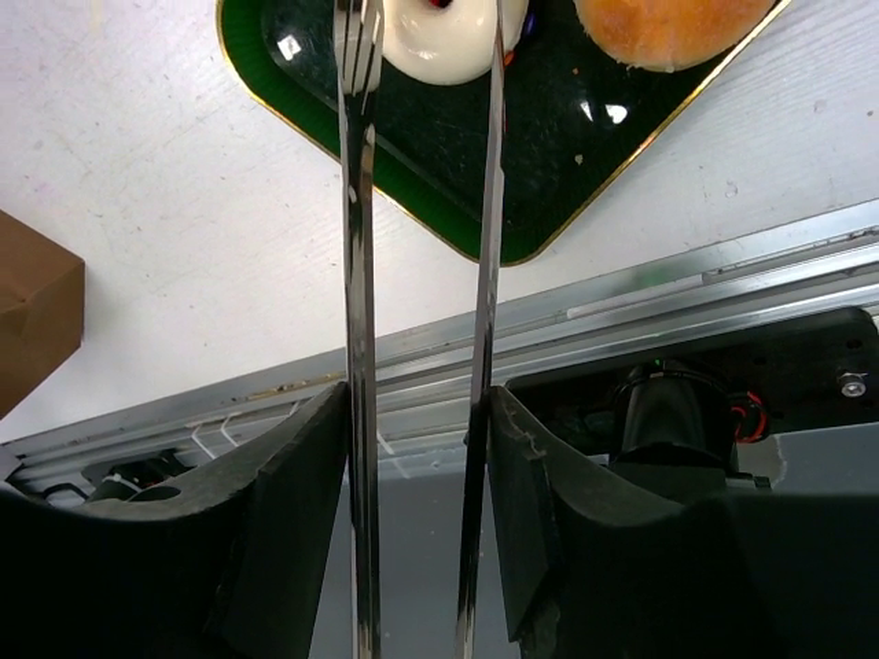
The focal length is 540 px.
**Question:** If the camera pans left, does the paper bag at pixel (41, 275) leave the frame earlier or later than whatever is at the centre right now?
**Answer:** Later.

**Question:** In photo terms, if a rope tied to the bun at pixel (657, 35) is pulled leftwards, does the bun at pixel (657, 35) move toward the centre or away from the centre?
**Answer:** Toward the centre.

